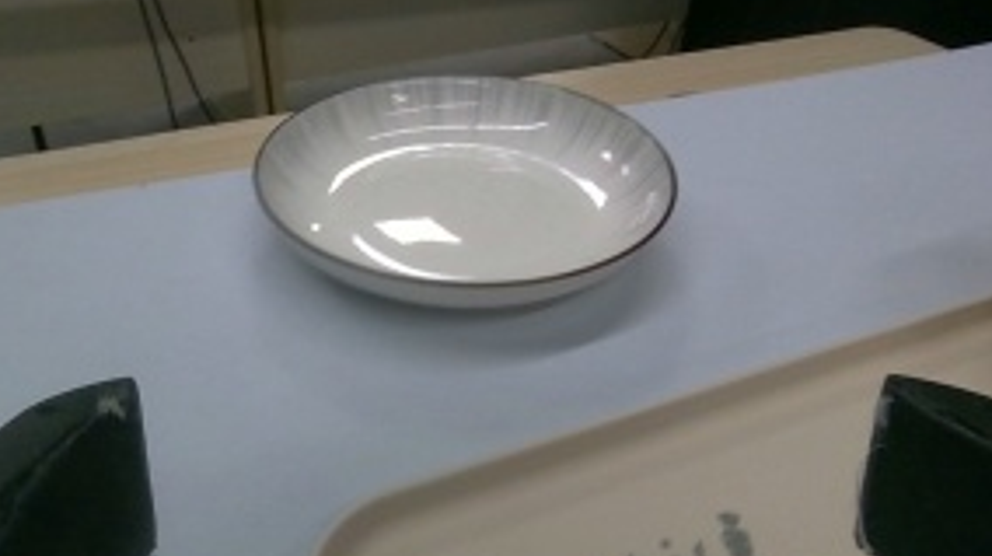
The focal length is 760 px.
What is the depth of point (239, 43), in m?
1.383
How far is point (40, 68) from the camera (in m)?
1.272
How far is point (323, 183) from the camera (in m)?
0.356
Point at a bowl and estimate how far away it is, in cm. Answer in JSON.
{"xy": [469, 190], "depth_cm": 36.1}
